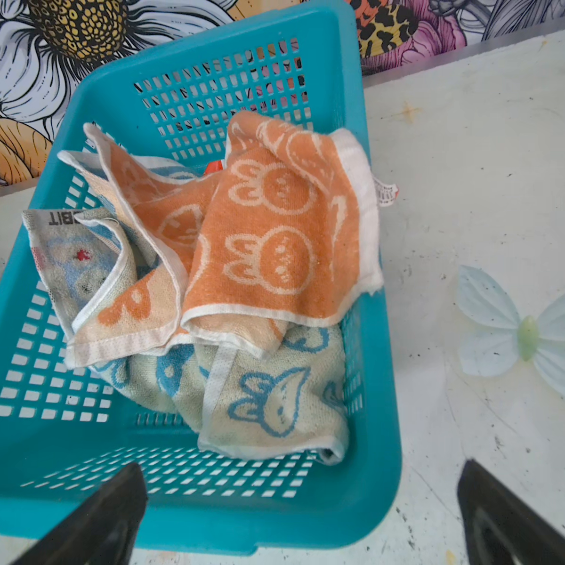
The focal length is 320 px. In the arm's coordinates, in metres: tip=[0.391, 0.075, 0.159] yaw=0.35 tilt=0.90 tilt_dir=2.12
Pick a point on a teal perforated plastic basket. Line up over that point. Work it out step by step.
Teal perforated plastic basket: pixel (41, 436)
Going straight down, the gripper lands at: (333, 465)
Error right in the picture ≈ -0.211 m
Error up in the picture ≈ 0.016 m
Picture right, in the arm's axes = (cos(yaw), sin(yaw)) = (cos(0.35), sin(0.35)) = (0.939, 0.343)
Picture up, in the arm's axes = (-sin(yaw), cos(yaw)) = (-0.343, 0.939)
Move = error right × picture right + error up × picture up = -0.211 × (0.939, 0.343) + 0.016 × (-0.343, 0.939) = (-0.204, -0.057) m
Goal = tip + move = (0.391, 0.075) + (-0.204, -0.057) = (0.187, 0.018) m
Distance to move = √((-0.204)² + (-0.057)²) = 0.212 m
Lined up already (within 0.02 m)? 0.212 ≥ 0.02, so no
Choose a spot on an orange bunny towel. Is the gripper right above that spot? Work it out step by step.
Orange bunny towel: pixel (260, 234)
Going straight down, the gripper lands at: (333, 465)
Error right in the picture ≈ -0.047 m
Error up in the picture ≈ 0.140 m
Picture right, in the arm's axes = (cos(yaw), sin(yaw)) = (cos(0.35), sin(0.35)) = (0.939, 0.343)
Picture up, in the arm's axes = (-sin(yaw), cos(yaw)) = (-0.343, 0.939)
Move = error right × picture right + error up × picture up = -0.047 × (0.939, 0.343) + 0.140 × (-0.343, 0.939) = (-0.092, 0.115) m
Goal = tip + move = (0.391, 0.075) + (-0.092, 0.115) = (0.299, 0.190) m
Distance to move = √((-0.092)² + 0.115²) = 0.147 m
Lined up (within 0.02 m)? 0.147 ≥ 0.02, so no
